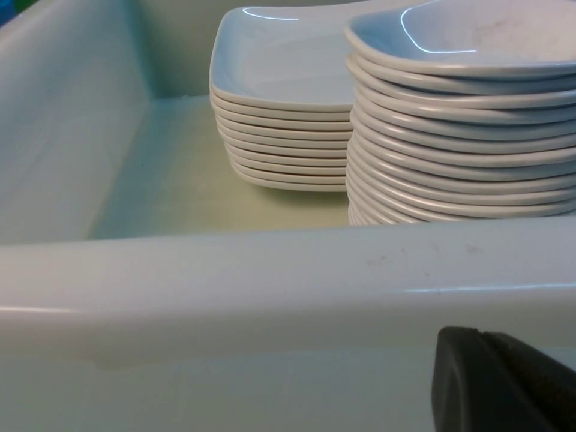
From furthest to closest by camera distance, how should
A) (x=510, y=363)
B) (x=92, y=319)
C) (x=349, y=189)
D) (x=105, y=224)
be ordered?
(x=105, y=224)
(x=349, y=189)
(x=92, y=319)
(x=510, y=363)

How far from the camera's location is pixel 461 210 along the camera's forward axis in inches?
9.78

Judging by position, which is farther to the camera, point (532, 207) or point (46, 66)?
point (46, 66)

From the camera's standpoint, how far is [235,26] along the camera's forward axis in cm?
50.4

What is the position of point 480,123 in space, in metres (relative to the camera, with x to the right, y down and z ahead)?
(0.078, -0.037, 0.222)

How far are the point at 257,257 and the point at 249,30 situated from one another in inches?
16.11

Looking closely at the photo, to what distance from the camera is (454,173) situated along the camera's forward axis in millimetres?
239

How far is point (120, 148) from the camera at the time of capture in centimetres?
47.7

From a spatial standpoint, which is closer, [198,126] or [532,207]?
[532,207]

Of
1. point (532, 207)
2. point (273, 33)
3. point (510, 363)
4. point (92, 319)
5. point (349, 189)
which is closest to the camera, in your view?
point (510, 363)

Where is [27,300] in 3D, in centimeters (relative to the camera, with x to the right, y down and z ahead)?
(-6.7, 2.2, 13.7)

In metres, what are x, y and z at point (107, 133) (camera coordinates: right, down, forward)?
(-0.150, -0.068, 0.447)

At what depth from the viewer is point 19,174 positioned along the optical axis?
1.016ft

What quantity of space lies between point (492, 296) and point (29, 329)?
113mm

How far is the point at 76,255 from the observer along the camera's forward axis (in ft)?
0.487

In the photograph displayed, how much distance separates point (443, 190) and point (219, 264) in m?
0.141

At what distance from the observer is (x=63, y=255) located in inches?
5.87

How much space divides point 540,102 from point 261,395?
15.2cm

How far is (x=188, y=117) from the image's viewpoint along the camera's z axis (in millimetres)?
558

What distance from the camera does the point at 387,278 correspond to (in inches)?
5.37

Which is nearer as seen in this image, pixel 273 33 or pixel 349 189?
pixel 349 189

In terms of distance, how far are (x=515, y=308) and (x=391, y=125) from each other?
0.130 m

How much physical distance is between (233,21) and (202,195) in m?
0.183
